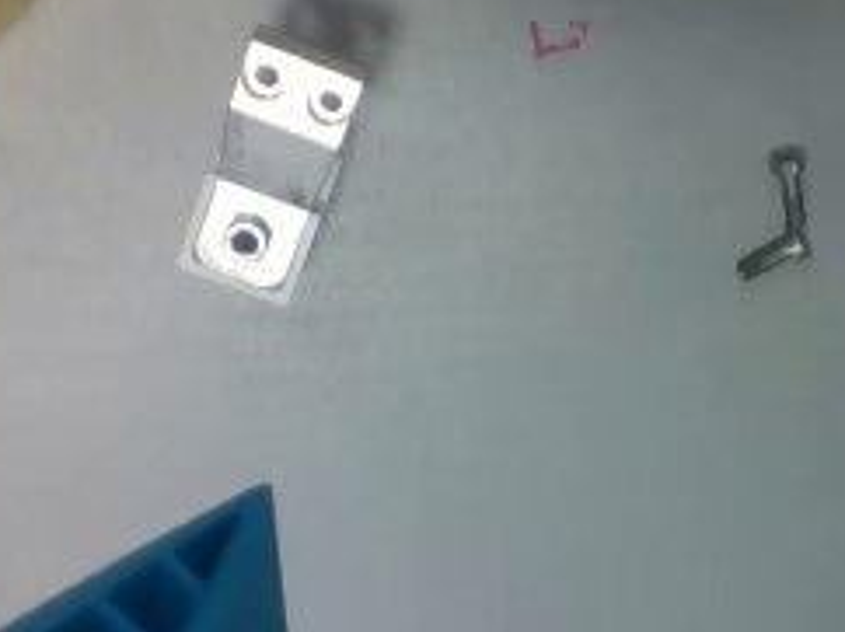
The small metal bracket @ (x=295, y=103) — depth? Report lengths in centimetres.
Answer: Approximately 39.2 cm.
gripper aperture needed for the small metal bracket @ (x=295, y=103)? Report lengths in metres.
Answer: roughly 0.022 m
